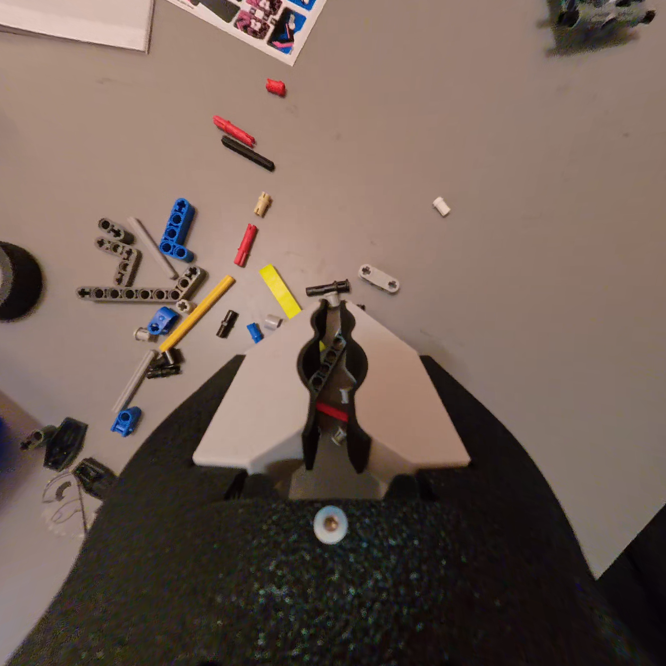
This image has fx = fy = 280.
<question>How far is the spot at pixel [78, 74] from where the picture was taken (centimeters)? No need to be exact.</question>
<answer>Estimated at 15 centimeters.</answer>
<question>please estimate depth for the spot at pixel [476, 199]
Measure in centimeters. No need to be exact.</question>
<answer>Roughly 16 centimeters.</answer>
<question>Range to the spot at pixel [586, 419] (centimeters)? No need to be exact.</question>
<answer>I'd say 16 centimeters.</answer>
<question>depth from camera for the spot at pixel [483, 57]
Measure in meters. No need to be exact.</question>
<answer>0.16 meters, roughly.</answer>
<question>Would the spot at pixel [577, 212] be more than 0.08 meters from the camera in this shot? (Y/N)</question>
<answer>Y.</answer>
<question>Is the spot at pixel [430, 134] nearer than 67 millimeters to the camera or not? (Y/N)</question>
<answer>N.</answer>
